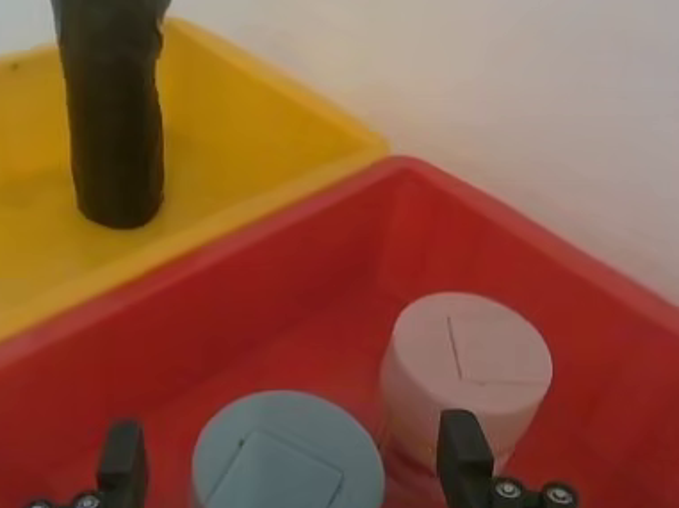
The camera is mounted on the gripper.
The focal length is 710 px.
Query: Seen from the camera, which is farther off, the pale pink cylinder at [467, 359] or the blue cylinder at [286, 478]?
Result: the pale pink cylinder
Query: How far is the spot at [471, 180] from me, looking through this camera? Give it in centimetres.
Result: 40.5 centimetres
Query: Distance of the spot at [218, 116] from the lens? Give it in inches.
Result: 15.8 inches
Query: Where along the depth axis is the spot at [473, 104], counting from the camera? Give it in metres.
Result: 0.385 metres
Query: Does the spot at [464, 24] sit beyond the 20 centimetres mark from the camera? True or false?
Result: true
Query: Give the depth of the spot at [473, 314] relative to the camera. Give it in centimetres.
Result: 23.8 centimetres
